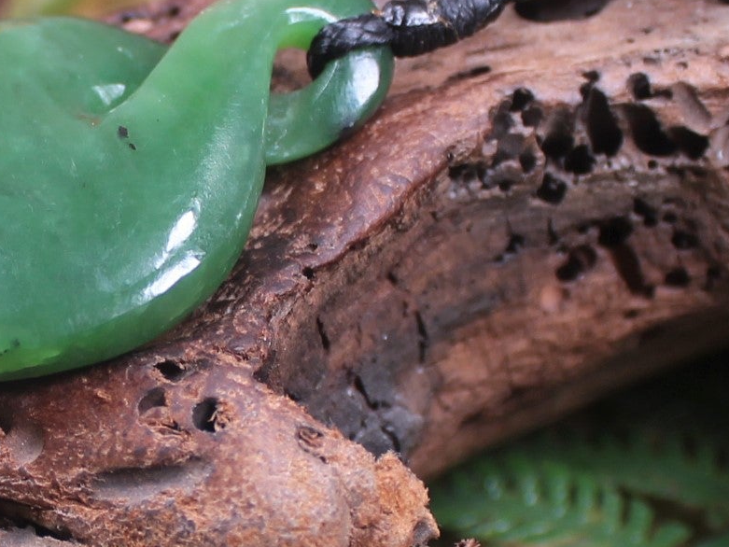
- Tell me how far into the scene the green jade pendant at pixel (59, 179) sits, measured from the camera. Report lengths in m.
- Somewhere near 0.142 m.
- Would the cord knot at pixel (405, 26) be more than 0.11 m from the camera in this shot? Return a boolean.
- True
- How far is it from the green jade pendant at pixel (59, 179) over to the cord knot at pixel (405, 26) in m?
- roughly 0.027 m
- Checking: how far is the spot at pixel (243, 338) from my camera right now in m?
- Maybe 0.142 m.
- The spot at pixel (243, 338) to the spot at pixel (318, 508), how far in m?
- It comes to 0.014 m.
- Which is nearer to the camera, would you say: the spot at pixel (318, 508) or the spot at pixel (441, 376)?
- Going with the spot at pixel (318, 508).
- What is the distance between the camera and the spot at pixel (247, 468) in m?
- Depth: 0.135 m.
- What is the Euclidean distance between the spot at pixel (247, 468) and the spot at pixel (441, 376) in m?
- 0.027 m
